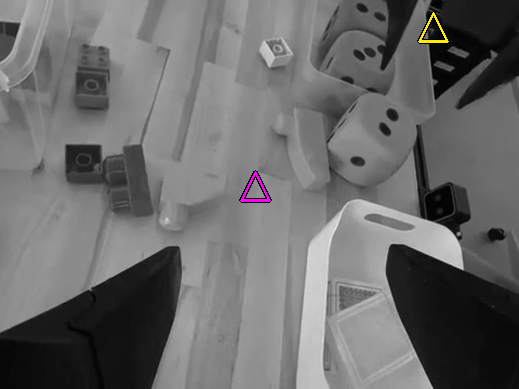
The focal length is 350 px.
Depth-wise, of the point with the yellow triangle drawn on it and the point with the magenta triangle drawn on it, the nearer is the point with the magenta triangle drawn on it.
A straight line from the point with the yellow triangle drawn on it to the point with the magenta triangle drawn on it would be 55.2cm long.
